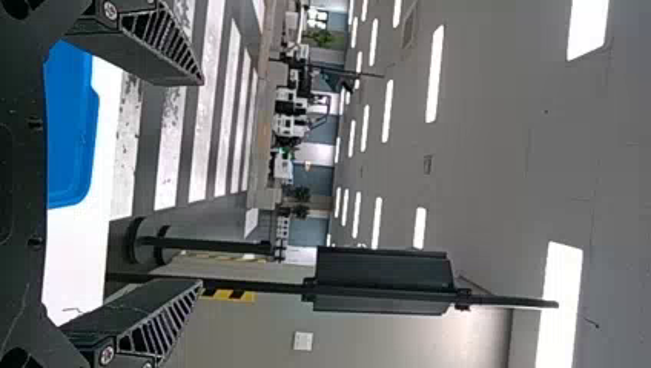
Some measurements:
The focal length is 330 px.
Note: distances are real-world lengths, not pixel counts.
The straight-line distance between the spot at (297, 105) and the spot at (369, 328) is 5.57 m.
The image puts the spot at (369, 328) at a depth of 2.25 m.
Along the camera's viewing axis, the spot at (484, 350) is 2.35 m out.
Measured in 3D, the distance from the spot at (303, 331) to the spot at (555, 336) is 1.59 m.
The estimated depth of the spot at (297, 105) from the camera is 7.07 m.
